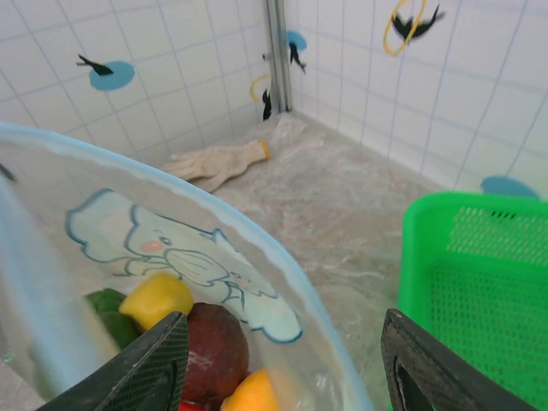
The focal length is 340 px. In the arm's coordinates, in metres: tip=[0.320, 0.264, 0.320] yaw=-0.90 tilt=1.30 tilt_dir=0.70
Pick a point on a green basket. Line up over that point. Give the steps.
Green basket: at (474, 282)
Going straight down, the gripper lands: below the picture
Gap right in the picture: about 0.222 m
Gap up in the picture: about 0.215 m
Picture right, in the arm's axes = (cos(yaw), sin(yaw)) = (cos(-0.90), sin(-0.90)) = (0.622, -0.783)
Picture up, in the arm's axes = (-sin(yaw), cos(yaw)) = (0.783, 0.622)
Move = gap right * picture right + gap up * picture up = 0.222 * (0.622, -0.783) + 0.215 * (0.783, 0.622) = (0.306, -0.040) m
Target = tip + move = (0.320, 0.264) + (0.306, -0.040) = (0.626, 0.224) m
Length of the move = sqrt(0.306^2 + (-0.040)^2) = 0.309 m
Lined up before the move (within 0.02 m)? 0.309 >= 0.02, so no
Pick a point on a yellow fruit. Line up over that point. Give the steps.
Yellow fruit: at (160, 295)
Going straight down, the gripper lands: below the picture
Gap right in the picture: about -0.107 m
Gap up in the picture: about 0.098 m
Picture right, in the arm's axes = (cos(yaw), sin(yaw)) = (cos(-0.90), sin(-0.90)) = (0.622, -0.783)
Picture up, in the arm's axes = (-sin(yaw), cos(yaw)) = (0.783, 0.622)
Move = gap right * picture right + gap up * picture up = -0.107 * (0.622, -0.783) + 0.098 * (0.783, 0.622) = (0.010, 0.145) m
Target = tip + move = (0.320, 0.264) + (0.010, 0.145) = (0.330, 0.409) m
Length of the move = sqrt(0.010^2 + 0.145^2) = 0.145 m
Lined up before the move (within 0.02 m)? 0.145 >= 0.02, so no
